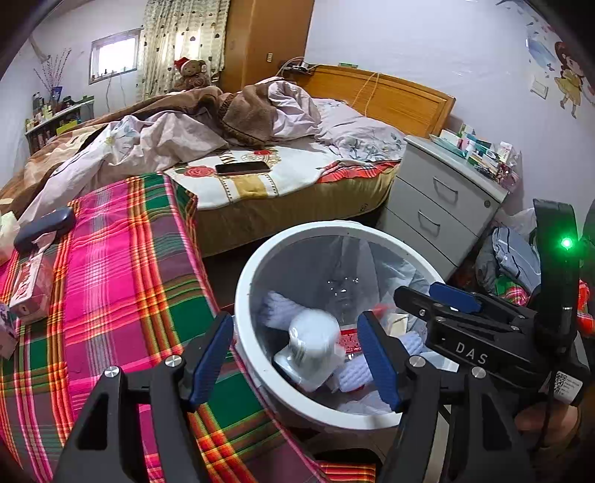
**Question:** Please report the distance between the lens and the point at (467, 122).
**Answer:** Approximately 28.3 in.

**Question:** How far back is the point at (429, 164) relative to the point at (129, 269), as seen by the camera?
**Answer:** Approximately 16.5 in.

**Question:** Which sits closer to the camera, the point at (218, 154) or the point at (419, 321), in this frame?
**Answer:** The point at (419, 321).

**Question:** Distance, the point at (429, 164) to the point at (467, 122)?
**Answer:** Approximately 20.6 in.

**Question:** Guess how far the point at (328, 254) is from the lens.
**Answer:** Approximately 11.7 in.

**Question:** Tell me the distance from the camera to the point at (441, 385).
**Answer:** Approximately 2.4 in.

